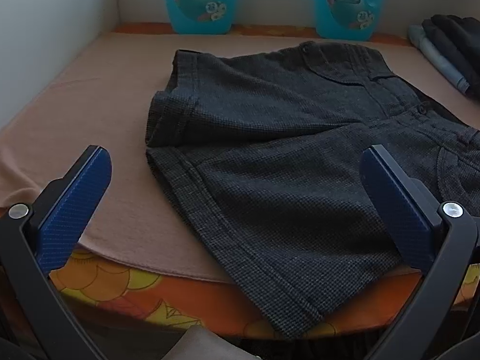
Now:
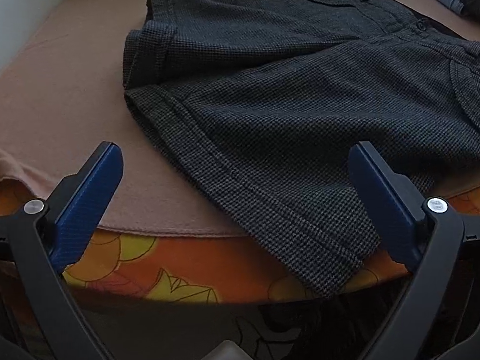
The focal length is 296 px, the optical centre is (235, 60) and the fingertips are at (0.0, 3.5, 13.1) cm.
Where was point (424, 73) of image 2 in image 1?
[413, 160]
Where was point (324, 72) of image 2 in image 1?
[322, 153]
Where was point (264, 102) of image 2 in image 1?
[265, 176]
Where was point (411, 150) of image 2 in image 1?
[383, 231]
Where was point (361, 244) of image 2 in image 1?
[324, 303]
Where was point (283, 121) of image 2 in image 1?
[278, 196]
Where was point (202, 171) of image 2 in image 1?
[205, 228]
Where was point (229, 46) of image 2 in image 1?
[242, 122]
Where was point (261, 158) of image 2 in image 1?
[256, 223]
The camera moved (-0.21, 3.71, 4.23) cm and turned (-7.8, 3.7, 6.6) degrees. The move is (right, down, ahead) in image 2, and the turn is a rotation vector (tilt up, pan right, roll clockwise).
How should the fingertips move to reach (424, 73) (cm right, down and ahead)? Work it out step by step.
In image 1: (413, 160)
Lens distortion: too large to triangulate
Depth by eye ≈ 26.9 cm
Right of the camera ≈ 20.3 cm
Down from the camera ≈ 1.5 cm
Offset = (right, down, depth) − fingertips = (20.3, 1.5, 26.9) − (0.0, 3.5, 13.1) = (20.3, -2.0, 13.8) cm
Would the fingertips close on that exact spot? no
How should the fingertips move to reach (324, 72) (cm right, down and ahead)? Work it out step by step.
In image 1: (322, 153)
Lens distortion: too large to triangulate
Depth by eye ≈ 27.1 cm
Right of the camera ≈ 8.5 cm
Down from the camera ≈ 1.2 cm
Offset = (right, down, depth) − fingertips = (8.5, 1.2, 27.1) − (0.0, 3.5, 13.1) = (8.5, -2.3, 14.0) cm
Would the fingertips close on that exact spot? no
